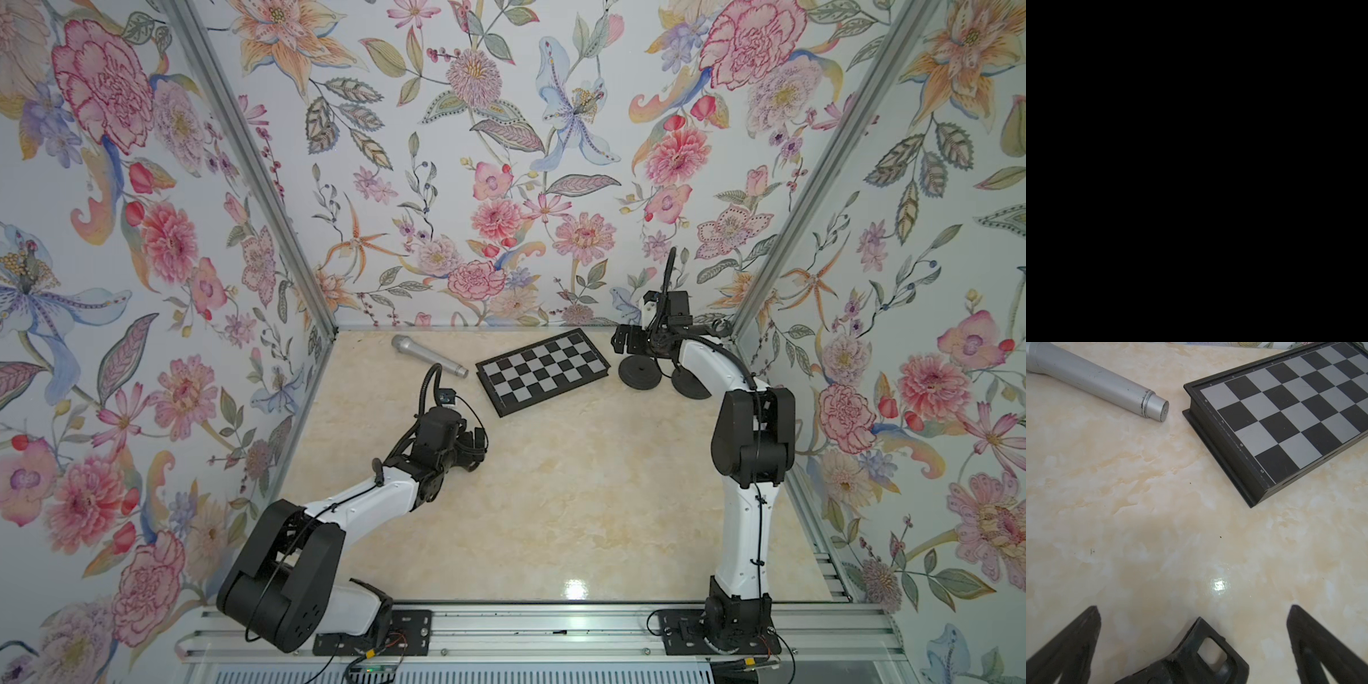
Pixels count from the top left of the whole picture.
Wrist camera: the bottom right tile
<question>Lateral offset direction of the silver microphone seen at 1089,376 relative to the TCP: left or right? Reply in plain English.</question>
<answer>With the gripper as reference, the silver microphone seen at 1089,376 sits to the left.</answer>
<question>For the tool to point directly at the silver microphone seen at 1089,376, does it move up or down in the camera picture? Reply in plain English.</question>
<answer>To be aimed dead at the silver microphone seen at 1089,376, I should move in my camera view up.</answer>
